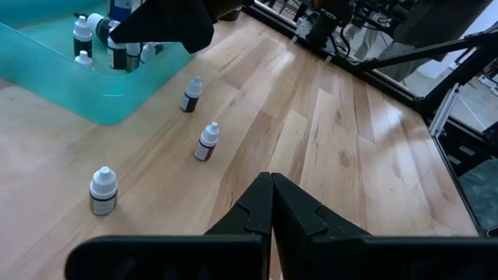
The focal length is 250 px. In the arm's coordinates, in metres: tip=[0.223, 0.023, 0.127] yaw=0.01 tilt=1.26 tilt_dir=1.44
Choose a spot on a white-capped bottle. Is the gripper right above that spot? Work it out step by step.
White-capped bottle: at (194, 89)
Where the gripper would land: below the image
Gap right in the image: about -0.049 m
Gap up in the image: about 0.203 m
Image right, in the arm's axes = (cos(yaw), sin(yaw)) = (cos(0.01), sin(0.01)) = (1.000, 0.010)
Image up, in the arm's axes = (-sin(yaw), cos(yaw)) = (-0.010, 1.000)
Move = gap right * image right + gap up * image up = -0.049 * (1.000, 0.010) + 0.203 * (-0.010, 1.000) = (-0.051, 0.203) m
Target = tip + move = (0.223, 0.023) + (-0.051, 0.203) = (0.172, 0.226) m
Distance to move = sqrt((-0.051)^2 + 0.203^2) = 0.209 m
Lined up (within 0.02 m)? 0.209 >= 0.02, so no
